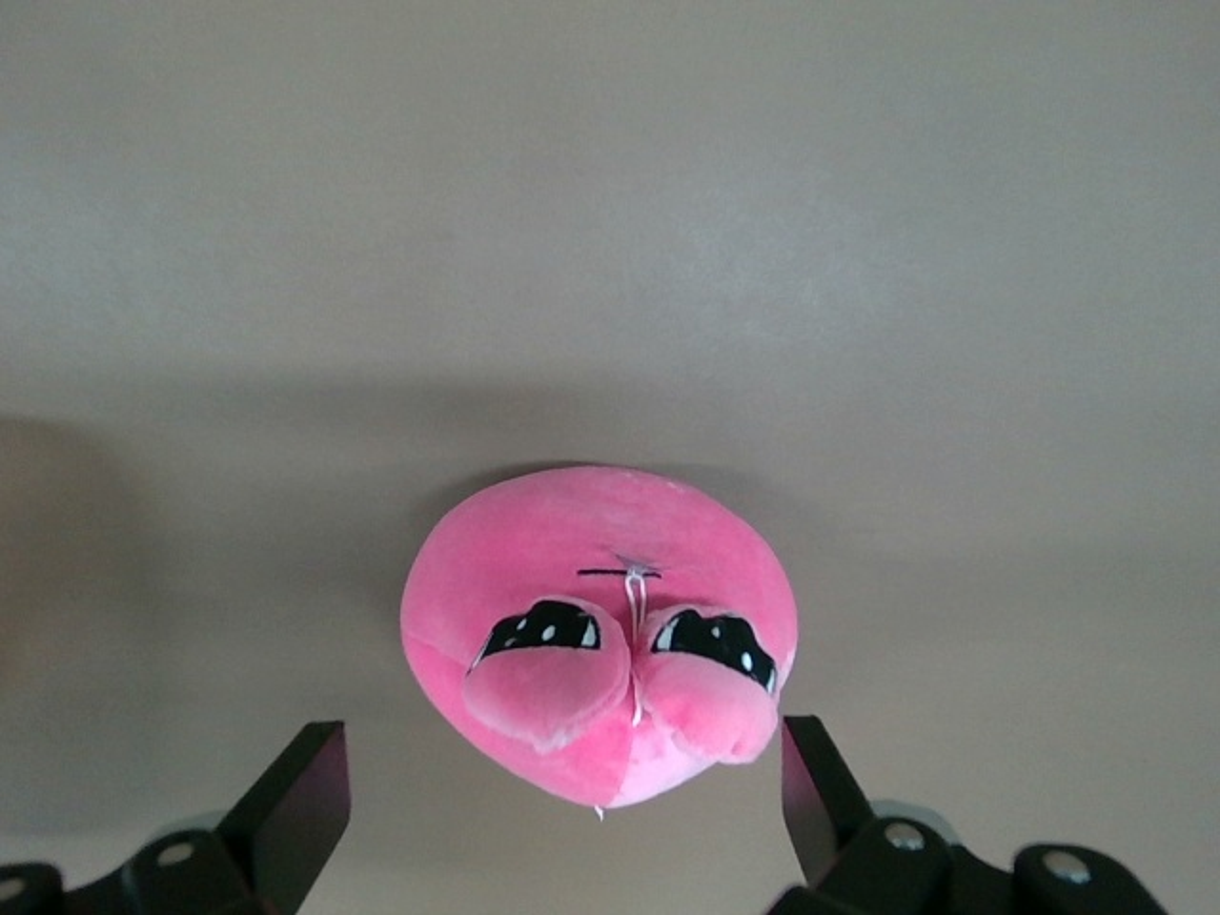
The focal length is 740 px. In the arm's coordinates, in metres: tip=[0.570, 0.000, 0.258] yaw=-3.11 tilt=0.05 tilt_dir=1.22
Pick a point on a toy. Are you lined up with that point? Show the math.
Toy: at (599, 620)
Going straight down, the gripper lands at: (591, 549)
Gap right in the picture ~ 0.005 m
Gap up in the picture ~ -0.013 m
Picture right, in the arm's axes = (cos(yaw), sin(yaw)) = (cos(-3.11), sin(-3.11)) = (-1.000, -0.032)
Picture up, in the arm's axes = (-sin(yaw), cos(yaw)) = (0.032, -1.000)
Move = gap right * picture right + gap up * picture up = 0.005 * (-1.000, -0.032) + (-0.013) * (0.032, -1.000) = (-0.005, 0.013) m
Target = tip + move = (0.570, 0.000) + (-0.005, 0.013) = (0.565, 0.013) m
Length of the move = sqrt((-0.005)**2 + 0.013**2) = 0.014 m
Lined up (within 0.02 m)? 0.014 < 0.02, so yes
